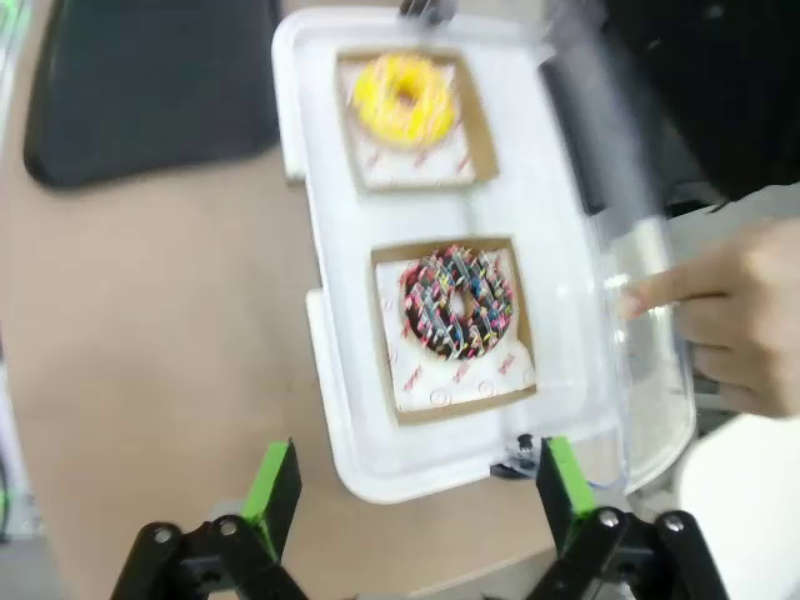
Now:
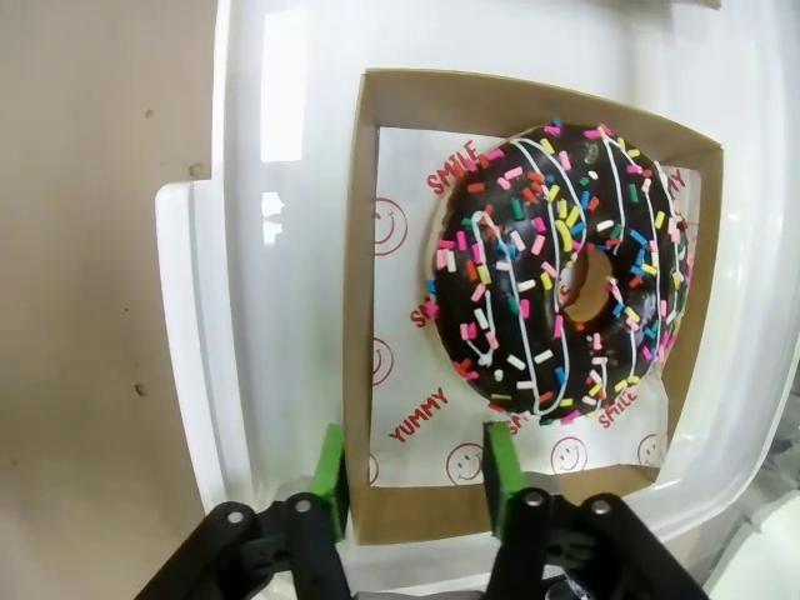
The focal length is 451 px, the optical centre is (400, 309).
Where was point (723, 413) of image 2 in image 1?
[589, 368]
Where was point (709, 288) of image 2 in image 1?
[522, 293]
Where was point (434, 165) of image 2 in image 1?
[398, 274]
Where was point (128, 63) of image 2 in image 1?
[270, 248]
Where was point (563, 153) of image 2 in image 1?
[440, 258]
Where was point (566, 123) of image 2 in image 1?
[441, 247]
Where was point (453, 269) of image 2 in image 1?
[411, 305]
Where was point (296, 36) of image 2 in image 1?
[339, 235]
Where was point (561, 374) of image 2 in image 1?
[459, 333]
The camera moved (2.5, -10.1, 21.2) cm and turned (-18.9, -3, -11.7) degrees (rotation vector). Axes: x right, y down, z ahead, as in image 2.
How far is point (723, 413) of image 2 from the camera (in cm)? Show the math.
In image 1: (589, 368)
Lens distortion: too large to triangulate
Estimated depth ≈ 21.1 cm
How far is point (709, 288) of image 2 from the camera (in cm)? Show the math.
In image 1: (522, 293)
Lens distortion: too large to triangulate
Estimated depth ≈ 14.0 cm
